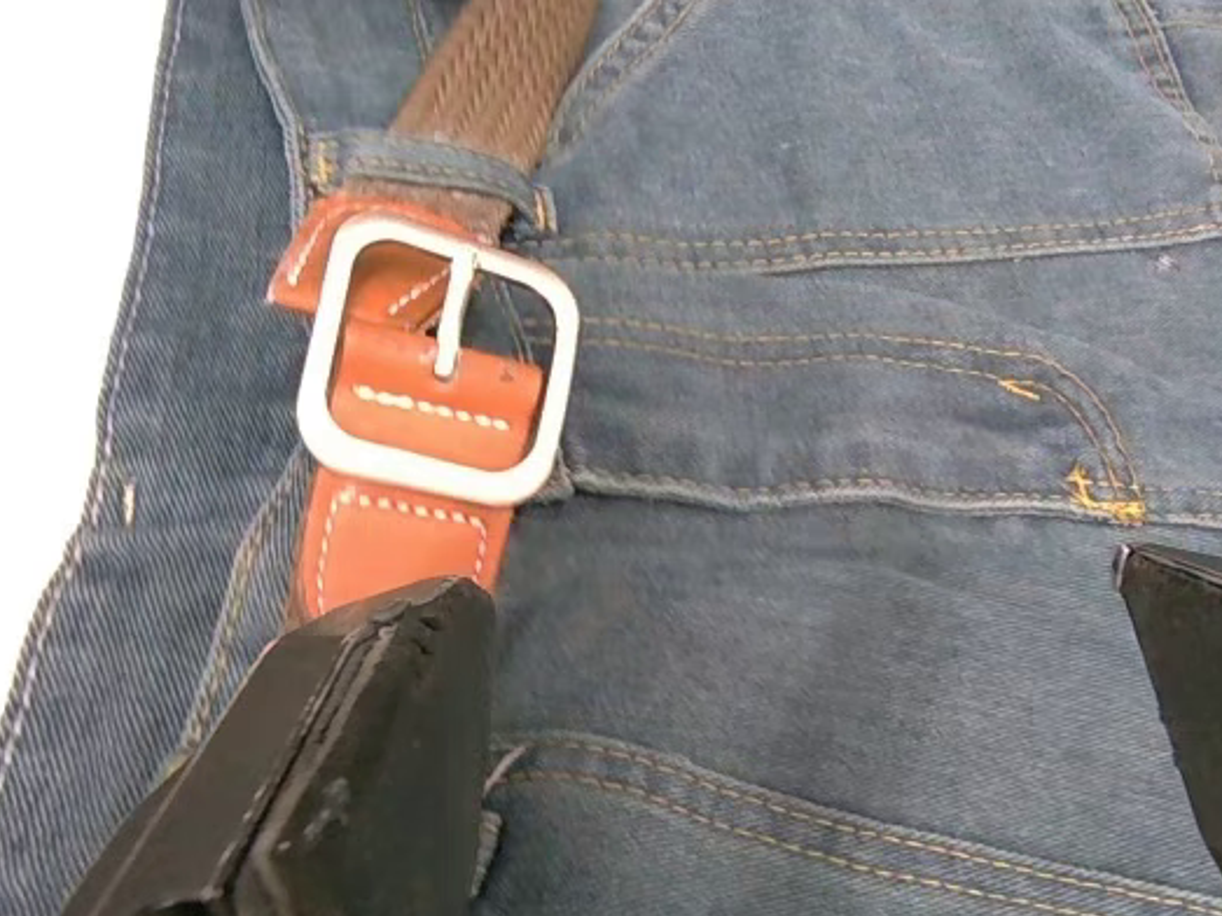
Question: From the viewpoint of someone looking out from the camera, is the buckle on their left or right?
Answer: left

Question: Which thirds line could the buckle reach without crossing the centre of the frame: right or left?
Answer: left

